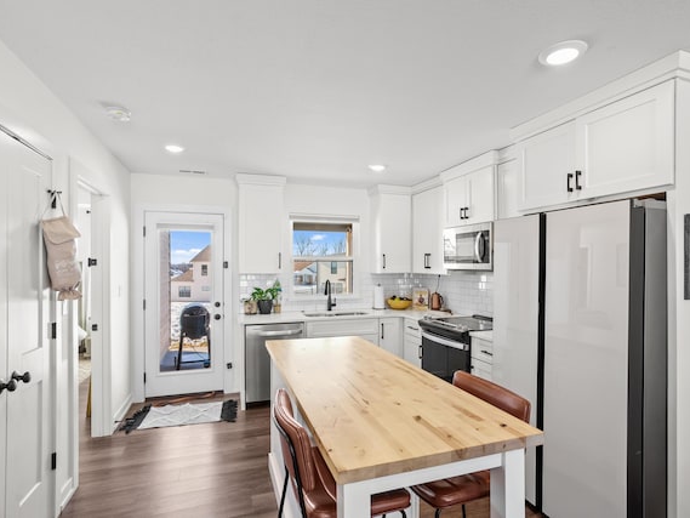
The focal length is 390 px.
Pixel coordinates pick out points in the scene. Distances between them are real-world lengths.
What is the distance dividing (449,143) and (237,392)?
3.52 meters

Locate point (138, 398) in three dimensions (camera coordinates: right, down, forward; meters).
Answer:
(-2.21, 1.50, 4.23)

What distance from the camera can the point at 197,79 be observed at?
2.08m

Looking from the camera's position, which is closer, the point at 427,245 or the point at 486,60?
the point at 486,60

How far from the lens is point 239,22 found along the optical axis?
1580mm

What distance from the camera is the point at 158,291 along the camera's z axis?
4316mm

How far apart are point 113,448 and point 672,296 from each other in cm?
391

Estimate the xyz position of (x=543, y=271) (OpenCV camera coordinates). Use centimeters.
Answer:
(117, 7, 225)

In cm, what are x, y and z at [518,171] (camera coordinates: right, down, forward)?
(123, -62, 273)

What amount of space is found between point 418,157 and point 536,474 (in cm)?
258

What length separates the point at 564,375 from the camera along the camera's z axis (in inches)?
82.7

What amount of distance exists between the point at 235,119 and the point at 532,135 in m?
2.01

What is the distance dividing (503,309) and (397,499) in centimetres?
153

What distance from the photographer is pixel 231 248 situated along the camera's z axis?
4.51 meters

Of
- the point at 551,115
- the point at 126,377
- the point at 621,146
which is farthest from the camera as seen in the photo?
the point at 126,377

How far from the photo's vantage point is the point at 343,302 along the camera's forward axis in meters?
4.96

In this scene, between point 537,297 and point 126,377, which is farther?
point 126,377

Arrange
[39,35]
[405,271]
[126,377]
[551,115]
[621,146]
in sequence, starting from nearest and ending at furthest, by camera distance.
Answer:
[39,35], [621,146], [551,115], [126,377], [405,271]

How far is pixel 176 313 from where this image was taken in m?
4.42

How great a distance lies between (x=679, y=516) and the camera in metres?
1.77

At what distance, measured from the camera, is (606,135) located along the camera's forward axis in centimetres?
209

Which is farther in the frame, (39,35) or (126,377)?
(126,377)

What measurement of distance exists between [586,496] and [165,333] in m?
4.06
